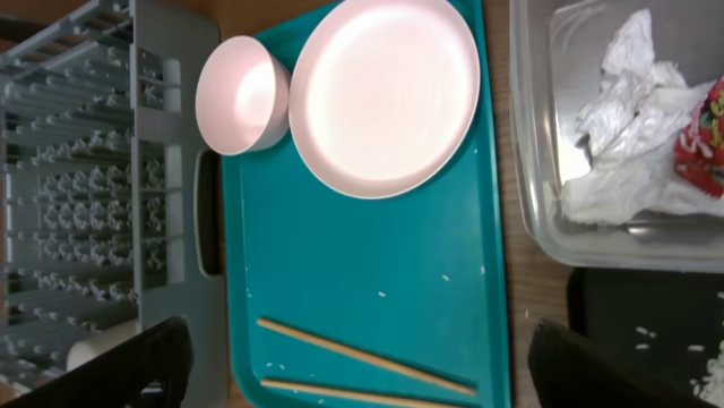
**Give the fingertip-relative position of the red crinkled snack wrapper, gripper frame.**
Right 0.183 metres / up 0.018 metres / forward 0.121 metres

